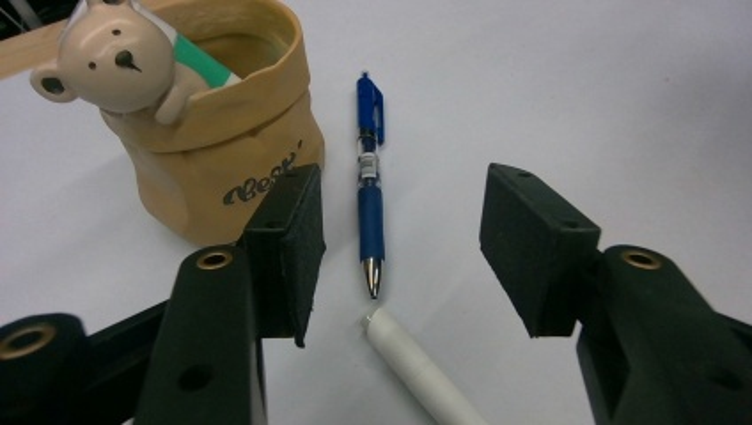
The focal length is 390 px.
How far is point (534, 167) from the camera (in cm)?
20.4
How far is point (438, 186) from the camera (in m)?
0.20
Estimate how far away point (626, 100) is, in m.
0.24
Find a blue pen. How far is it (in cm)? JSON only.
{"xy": [369, 94], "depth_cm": 22.4}
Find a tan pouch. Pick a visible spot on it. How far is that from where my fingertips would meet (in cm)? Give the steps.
Where the fingertips would meet: pixel (393, 195), depth ~ 10.8 cm
Tan pouch: pixel (210, 160), depth ~ 13.6 cm
Forward = object depth - fingertip depth = 13.6 - 10.8 = 2.8 cm
Right of the fingertips ~ -6.4 cm
Down from the fingertips ~ -1.4 cm
Straight-line distance = sqrt(forward**2 + right**2 + down**2) = sqrt(2.8**2 + (-6.4)**2 + (-1.4)**2) = 7.1 cm
